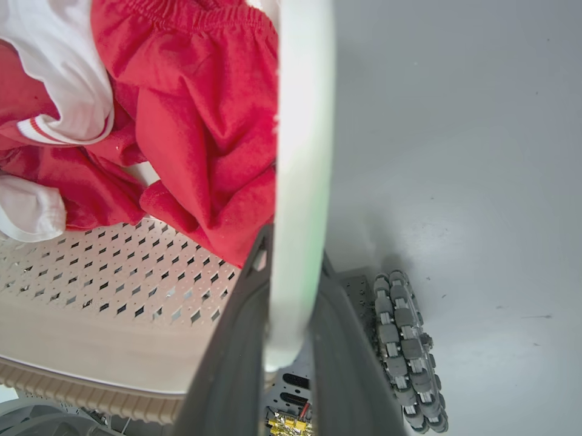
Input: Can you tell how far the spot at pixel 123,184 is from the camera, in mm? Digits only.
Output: 253
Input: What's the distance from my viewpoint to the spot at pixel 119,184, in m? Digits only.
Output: 0.252
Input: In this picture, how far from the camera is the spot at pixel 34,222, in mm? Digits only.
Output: 221
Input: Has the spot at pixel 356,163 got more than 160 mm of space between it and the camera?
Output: yep
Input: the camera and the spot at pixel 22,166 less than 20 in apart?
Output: yep
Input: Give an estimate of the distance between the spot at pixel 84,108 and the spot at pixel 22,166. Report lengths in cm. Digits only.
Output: 9.1
